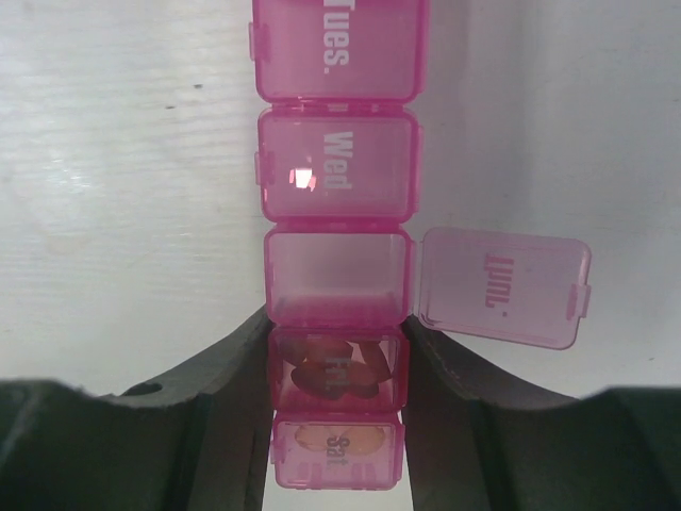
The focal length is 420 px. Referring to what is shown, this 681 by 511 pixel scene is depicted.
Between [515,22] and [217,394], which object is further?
[515,22]

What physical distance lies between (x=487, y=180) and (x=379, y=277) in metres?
0.061

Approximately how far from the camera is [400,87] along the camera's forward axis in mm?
99

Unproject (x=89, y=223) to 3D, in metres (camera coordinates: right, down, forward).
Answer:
(-0.099, -0.015, 0.161)

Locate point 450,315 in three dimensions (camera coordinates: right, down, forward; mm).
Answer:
(39, 19, 148)

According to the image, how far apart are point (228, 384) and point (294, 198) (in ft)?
0.157

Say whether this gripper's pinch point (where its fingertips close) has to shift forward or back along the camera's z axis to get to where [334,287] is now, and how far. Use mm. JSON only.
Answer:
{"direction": "back", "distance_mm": 38}

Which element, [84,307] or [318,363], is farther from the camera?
[84,307]

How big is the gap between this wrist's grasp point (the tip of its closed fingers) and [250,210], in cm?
4.9

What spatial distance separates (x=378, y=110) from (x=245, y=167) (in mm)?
64

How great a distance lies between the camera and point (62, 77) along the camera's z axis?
0.446 feet

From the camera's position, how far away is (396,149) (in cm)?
10.2

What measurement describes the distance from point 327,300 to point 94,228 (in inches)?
4.28

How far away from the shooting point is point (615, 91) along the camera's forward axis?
12.7 cm

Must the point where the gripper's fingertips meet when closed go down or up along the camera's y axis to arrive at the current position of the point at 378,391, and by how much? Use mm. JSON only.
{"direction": "down", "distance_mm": 19}

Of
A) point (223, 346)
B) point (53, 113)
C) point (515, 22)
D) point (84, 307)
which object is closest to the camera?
point (223, 346)

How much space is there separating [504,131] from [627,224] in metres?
0.059

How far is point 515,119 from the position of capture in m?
0.133

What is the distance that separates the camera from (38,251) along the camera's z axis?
0.555ft

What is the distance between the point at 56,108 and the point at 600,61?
0.177 m

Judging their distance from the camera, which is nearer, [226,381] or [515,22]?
[226,381]

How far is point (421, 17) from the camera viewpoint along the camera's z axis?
0.312 feet

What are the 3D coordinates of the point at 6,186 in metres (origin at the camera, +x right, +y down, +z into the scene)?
(-0.127, -0.028, 0.156)

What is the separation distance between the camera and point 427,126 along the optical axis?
0.447 ft

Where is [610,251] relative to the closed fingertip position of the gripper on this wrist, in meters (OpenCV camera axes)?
(0.102, -0.021, 0.004)

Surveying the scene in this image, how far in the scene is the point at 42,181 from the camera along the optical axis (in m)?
0.154

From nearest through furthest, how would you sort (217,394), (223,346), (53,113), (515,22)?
(217,394) < (223,346) < (515,22) < (53,113)
